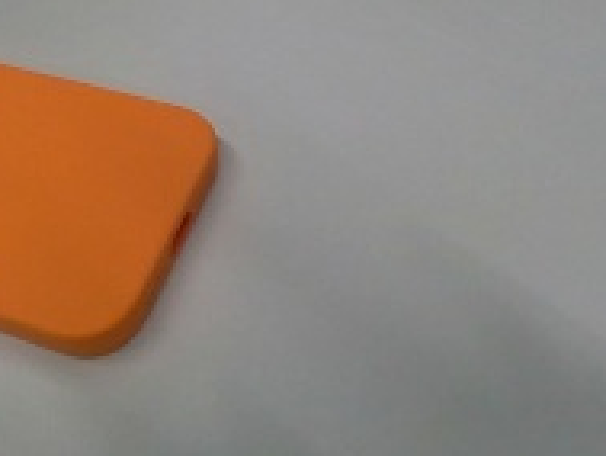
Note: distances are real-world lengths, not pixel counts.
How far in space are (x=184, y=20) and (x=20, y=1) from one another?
6.2cm

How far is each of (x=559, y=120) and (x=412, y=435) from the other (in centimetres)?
10.8

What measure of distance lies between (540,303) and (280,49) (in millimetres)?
111

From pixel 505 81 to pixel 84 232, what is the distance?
135 millimetres

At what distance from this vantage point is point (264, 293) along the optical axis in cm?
17.4

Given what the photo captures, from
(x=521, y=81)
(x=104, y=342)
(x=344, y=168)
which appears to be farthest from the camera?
(x=521, y=81)

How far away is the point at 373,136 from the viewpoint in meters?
0.205

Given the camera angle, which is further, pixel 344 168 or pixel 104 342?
pixel 344 168

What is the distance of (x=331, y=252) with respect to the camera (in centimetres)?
18.2

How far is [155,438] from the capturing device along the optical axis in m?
0.151

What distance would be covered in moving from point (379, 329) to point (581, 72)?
0.372 ft

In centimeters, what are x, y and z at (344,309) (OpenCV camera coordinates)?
(1.0, 1.9, 17.2)

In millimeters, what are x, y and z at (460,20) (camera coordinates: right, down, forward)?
(52, -70, 237)

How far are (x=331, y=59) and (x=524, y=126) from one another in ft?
0.203

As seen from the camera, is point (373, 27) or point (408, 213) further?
point (373, 27)

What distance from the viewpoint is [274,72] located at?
0.721 ft

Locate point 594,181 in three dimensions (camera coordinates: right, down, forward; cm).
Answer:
(7.8, -1.3, 19.8)

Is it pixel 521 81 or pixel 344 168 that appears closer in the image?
pixel 344 168

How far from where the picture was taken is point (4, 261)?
0.531 feet

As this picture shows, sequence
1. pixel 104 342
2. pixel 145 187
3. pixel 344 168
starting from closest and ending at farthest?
pixel 104 342
pixel 145 187
pixel 344 168

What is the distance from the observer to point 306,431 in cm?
15.4

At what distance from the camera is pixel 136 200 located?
17.4 centimetres

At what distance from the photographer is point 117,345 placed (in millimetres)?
160
